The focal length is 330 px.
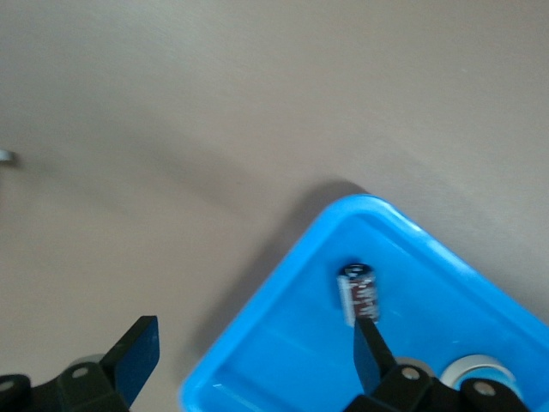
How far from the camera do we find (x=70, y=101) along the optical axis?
0.860 ft

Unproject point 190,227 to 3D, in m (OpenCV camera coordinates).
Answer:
(-0.076, 0.016, 0.288)

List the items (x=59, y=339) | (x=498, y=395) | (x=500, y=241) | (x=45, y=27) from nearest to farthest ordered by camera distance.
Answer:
(x=498, y=395) < (x=45, y=27) < (x=500, y=241) < (x=59, y=339)

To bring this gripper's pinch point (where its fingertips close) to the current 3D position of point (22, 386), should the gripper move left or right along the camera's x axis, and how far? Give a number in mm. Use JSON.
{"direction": "left", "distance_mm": 65}

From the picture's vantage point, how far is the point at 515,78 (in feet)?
0.834

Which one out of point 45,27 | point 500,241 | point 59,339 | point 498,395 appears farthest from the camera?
point 59,339

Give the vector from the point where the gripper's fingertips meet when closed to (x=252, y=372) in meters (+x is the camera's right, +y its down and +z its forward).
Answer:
(-0.014, 0.096, 0.158)

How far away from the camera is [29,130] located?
268 mm

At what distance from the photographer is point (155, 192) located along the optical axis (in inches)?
11.04

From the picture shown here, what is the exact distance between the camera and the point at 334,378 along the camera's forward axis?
0.323m

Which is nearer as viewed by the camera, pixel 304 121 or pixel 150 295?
pixel 304 121

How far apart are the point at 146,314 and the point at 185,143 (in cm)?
16.4

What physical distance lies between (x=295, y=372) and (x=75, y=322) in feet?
0.706

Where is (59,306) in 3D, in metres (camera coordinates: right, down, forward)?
(-0.204, 0.091, 0.309)

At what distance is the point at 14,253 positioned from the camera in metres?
0.296

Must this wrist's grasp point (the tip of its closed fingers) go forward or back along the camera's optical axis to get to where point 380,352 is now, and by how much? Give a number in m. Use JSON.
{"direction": "back", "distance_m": 0.045}

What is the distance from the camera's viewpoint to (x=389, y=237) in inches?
11.13

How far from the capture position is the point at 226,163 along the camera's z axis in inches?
10.76

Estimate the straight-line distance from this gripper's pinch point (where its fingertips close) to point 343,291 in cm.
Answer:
12.6

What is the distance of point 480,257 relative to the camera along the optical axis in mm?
292

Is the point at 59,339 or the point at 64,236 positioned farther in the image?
the point at 59,339

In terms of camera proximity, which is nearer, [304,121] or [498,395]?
[498,395]

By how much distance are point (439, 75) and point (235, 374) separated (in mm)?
320

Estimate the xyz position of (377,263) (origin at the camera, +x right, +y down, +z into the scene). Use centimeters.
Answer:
(8.8, 4.7, 29.2)

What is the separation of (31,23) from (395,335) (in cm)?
39.7

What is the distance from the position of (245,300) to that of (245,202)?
0.305 feet

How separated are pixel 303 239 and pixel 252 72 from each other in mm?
135
